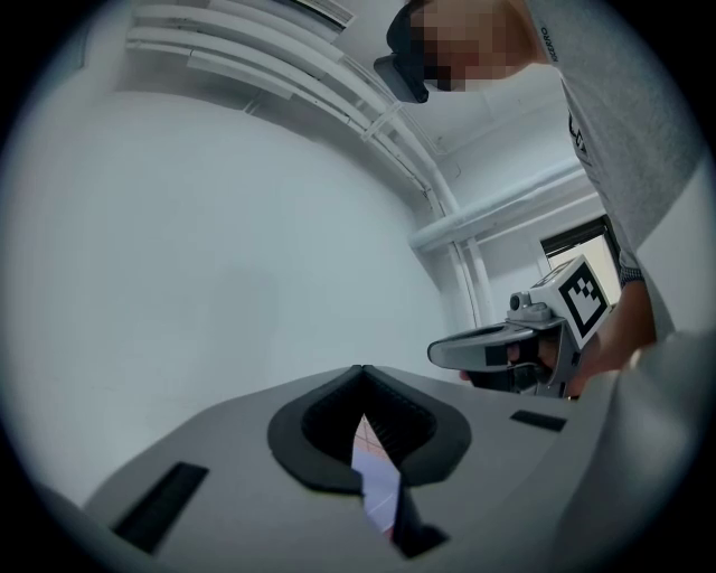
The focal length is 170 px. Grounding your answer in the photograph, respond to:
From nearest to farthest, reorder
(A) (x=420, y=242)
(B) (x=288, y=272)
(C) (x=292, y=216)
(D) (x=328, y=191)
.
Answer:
(B) (x=288, y=272)
(C) (x=292, y=216)
(D) (x=328, y=191)
(A) (x=420, y=242)

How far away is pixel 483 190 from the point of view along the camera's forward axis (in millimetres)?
1317

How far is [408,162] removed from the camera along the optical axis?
4.476 ft

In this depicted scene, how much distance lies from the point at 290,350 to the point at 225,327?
24.2 centimetres

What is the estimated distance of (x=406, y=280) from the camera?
131.1 cm

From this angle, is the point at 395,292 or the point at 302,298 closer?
the point at 302,298

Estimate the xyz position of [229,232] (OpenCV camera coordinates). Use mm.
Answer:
(-484, -188, 535)

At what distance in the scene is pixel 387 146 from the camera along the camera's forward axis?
119.3cm

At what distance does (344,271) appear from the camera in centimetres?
88.5

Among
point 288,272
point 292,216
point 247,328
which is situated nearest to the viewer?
point 247,328

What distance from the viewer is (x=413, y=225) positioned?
1.78 meters

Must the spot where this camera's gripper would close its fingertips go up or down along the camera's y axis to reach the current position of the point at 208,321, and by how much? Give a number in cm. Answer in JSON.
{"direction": "down", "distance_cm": 7.2}

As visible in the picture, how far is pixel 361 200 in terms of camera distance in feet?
3.96

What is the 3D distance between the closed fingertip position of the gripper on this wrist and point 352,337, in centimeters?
72.5

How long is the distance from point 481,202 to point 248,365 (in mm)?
1661

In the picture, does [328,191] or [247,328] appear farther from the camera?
[328,191]

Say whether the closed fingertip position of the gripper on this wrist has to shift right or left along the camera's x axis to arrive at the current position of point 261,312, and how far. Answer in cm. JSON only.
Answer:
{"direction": "left", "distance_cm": 35.1}

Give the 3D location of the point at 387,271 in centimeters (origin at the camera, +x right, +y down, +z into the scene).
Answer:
(21.0, -7.3, 116.3)

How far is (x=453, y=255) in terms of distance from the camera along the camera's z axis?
4.918 ft

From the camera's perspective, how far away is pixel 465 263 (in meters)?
1.44

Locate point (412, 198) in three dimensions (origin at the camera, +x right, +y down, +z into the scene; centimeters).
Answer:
(68.9, -105.1, 194.5)

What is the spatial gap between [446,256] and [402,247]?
2.279ft

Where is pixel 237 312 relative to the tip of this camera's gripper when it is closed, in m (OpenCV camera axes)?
(-0.410, 0.051, 0.381)

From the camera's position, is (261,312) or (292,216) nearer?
(261,312)

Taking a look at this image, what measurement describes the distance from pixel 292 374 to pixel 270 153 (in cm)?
111.5

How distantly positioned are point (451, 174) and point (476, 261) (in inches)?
41.25

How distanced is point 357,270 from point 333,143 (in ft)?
3.87
